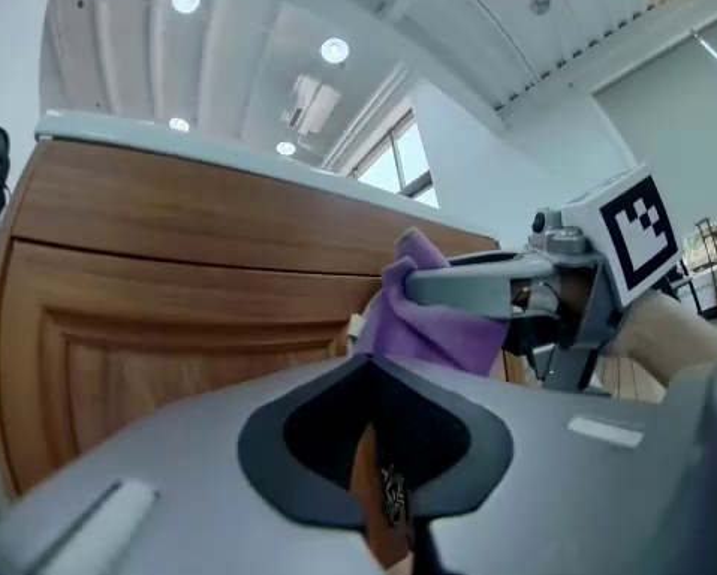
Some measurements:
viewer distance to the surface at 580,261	0.10m
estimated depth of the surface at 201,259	0.13m
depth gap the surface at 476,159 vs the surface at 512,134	0.49m
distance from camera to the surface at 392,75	3.30m
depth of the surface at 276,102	4.47m
